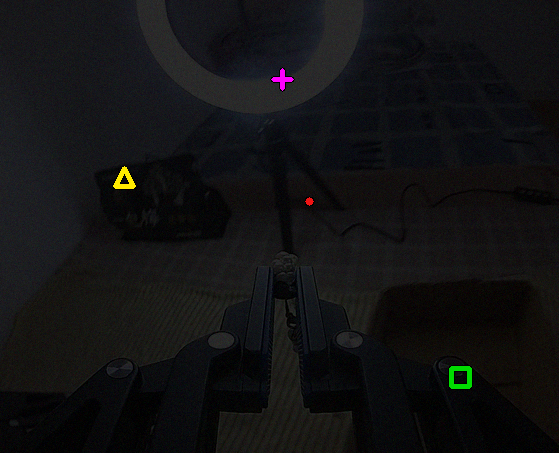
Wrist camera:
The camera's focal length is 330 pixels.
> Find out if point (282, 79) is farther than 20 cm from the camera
Yes
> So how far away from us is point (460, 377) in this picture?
6.4 cm from the camera.
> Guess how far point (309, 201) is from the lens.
Roughly 56.1 cm.
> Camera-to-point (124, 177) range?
It's roughly 53.7 cm from the lens.
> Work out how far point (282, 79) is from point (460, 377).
34.3 cm or so.
